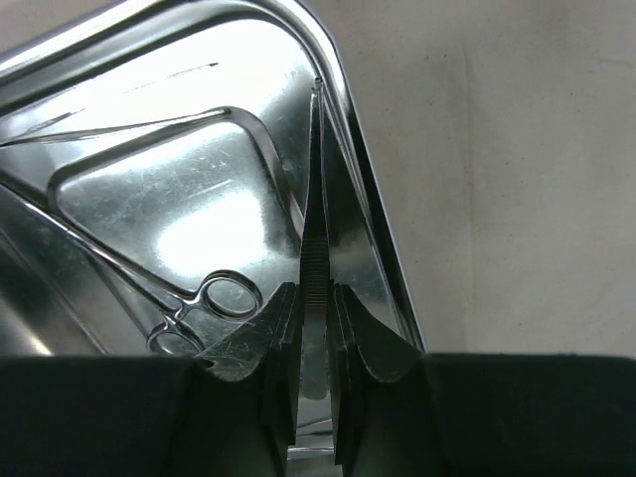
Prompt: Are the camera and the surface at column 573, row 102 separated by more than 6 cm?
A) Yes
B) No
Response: A

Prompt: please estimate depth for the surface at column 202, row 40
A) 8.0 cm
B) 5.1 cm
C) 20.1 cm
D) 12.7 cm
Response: D

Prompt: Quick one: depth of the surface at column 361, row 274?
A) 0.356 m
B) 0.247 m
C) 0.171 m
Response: C

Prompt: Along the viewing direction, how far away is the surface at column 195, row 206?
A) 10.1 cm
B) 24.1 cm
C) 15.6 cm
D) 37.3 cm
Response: C

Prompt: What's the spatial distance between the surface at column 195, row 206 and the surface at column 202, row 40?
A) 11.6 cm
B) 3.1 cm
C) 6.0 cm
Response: C

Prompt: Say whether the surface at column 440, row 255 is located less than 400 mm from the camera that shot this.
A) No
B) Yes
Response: B

